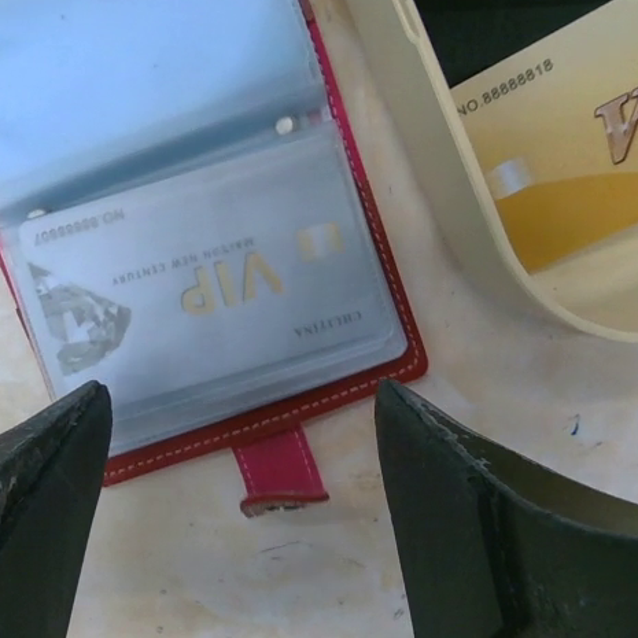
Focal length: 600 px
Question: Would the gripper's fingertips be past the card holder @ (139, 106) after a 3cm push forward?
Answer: no

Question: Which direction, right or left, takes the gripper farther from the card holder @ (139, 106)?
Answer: right

